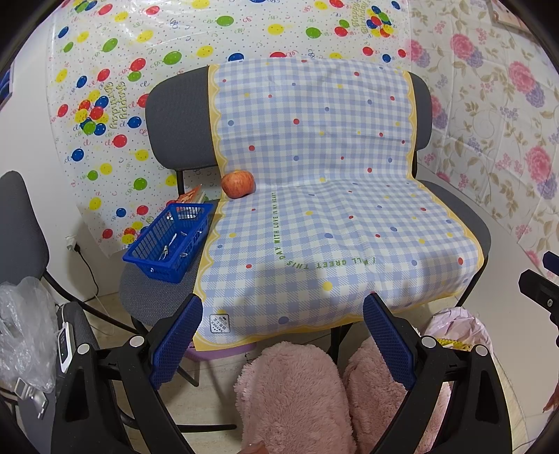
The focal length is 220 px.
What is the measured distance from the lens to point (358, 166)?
0.565 meters

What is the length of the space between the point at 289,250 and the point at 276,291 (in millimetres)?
81

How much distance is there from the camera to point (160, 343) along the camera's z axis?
0.065 metres

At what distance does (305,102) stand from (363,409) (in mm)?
623

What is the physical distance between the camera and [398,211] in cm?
42.9

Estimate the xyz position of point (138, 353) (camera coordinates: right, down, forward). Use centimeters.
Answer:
(-5.2, 4.2, 5.7)

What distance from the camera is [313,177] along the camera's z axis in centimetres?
56.6

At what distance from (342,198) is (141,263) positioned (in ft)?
1.358

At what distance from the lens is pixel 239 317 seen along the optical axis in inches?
11.04

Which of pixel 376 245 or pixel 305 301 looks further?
pixel 376 245

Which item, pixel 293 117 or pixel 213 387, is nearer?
pixel 293 117

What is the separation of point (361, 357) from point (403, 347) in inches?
9.96

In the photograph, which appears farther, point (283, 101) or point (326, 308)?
point (283, 101)

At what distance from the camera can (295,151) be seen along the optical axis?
51.6 cm

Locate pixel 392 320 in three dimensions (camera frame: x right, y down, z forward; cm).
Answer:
(4.8, 3.6, 8.0)

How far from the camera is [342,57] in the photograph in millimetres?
507

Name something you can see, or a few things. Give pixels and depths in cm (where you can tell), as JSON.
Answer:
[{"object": "red-and-white packet", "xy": [190, 195], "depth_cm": 50.9}, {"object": "clear plastic bag", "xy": [24, 332]}, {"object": "apple", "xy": [238, 184], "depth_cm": 49.5}, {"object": "blue basket", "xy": [171, 241], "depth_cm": 39.7}]

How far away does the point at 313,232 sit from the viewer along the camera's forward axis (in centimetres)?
37.5
